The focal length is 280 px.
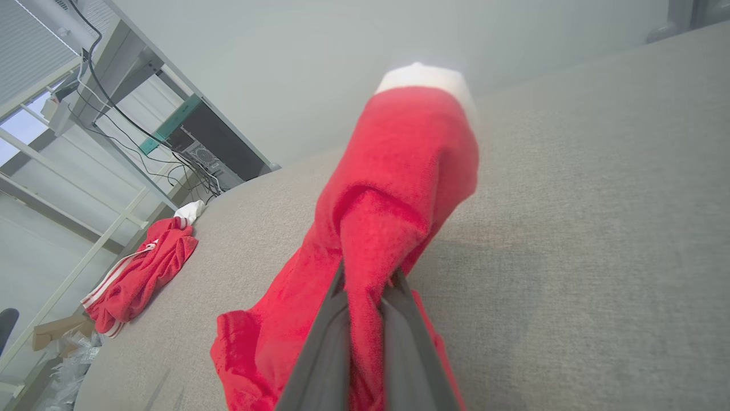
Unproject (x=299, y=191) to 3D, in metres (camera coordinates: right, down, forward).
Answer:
(-0.087, -0.050, 0.373)

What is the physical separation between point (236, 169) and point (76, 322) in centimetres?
126.1

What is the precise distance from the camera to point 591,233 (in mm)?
146

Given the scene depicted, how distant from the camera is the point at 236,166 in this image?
1580 millimetres

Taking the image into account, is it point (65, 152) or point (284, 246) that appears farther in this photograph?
point (65, 152)

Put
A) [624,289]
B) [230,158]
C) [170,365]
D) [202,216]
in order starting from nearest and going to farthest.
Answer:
[624,289] < [170,365] < [202,216] < [230,158]

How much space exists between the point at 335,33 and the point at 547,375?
625 millimetres

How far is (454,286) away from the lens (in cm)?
16.9

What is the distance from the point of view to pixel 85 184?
192.9 cm

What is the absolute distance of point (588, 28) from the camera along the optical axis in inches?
16.59

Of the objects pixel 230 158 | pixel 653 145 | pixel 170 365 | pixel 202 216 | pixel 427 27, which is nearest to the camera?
pixel 653 145

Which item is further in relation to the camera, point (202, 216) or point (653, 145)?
point (202, 216)

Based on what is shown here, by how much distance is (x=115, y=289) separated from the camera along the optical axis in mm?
402

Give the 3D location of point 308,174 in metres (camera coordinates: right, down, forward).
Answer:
(-0.081, -0.078, 0.399)

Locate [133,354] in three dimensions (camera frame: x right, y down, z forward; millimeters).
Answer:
(-303, 162, 357)

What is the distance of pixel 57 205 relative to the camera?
1.80 m

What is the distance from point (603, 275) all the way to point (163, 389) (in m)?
0.37

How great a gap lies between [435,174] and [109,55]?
1.18 meters

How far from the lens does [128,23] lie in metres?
0.63

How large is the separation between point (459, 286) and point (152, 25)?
2.879ft

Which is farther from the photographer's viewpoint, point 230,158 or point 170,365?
point 230,158

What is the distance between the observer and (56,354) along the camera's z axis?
1410 mm
